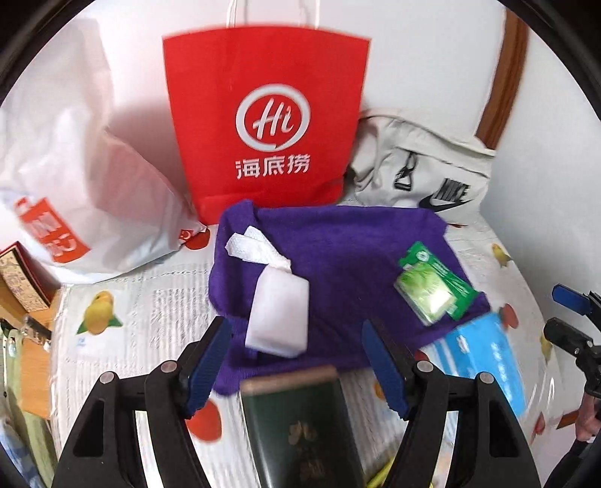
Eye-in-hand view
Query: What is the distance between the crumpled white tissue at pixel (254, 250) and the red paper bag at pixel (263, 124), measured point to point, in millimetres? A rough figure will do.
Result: ~152 millimeters
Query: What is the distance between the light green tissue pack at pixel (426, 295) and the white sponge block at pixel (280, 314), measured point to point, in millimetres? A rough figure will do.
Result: ~182 millimeters
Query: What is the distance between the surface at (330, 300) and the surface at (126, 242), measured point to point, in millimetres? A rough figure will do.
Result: ~255 millimeters
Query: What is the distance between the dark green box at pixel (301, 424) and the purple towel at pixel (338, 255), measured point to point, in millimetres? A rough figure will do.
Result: ~223 millimeters
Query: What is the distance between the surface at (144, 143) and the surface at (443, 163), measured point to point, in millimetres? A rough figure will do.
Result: ~493 millimeters
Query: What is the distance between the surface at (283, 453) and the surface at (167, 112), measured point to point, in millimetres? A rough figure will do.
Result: ~429 millimeters
